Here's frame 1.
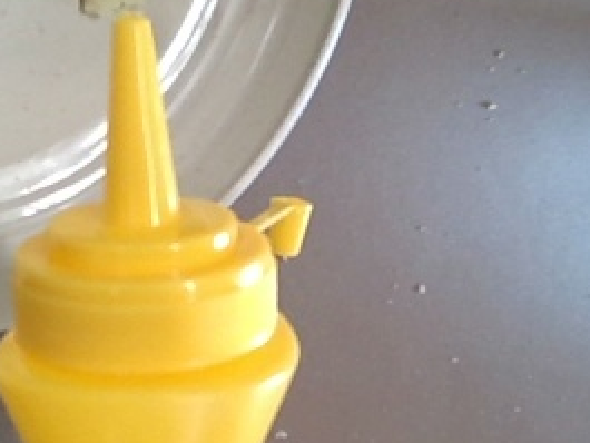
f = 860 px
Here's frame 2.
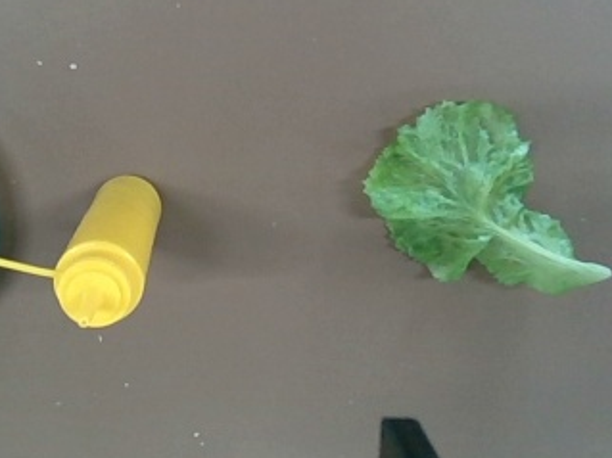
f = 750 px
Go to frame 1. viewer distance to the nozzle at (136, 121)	0.122 m
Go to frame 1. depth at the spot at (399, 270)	0.305 m
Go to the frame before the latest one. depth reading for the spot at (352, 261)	0.289 m
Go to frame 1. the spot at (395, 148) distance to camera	0.287 m
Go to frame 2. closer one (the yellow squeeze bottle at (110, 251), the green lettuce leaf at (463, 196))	The yellow squeeze bottle
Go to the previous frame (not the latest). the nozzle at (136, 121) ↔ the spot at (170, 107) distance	0.098 m
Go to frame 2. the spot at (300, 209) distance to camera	0.530 m
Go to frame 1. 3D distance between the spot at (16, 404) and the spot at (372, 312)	0.200 m
